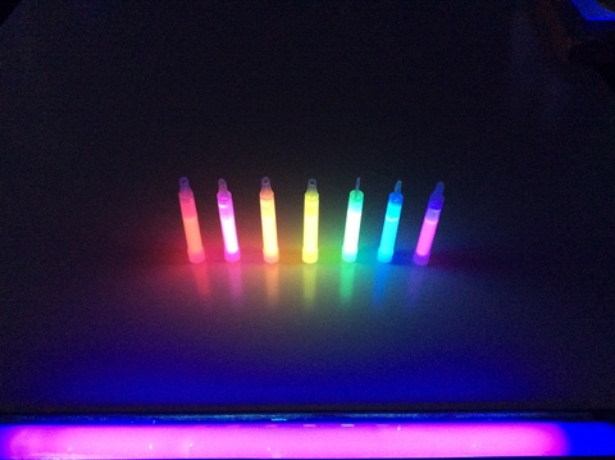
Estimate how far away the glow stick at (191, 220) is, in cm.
51.6
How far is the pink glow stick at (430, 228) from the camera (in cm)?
51.9
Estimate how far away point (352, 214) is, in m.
0.514
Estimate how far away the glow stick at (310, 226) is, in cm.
51.8
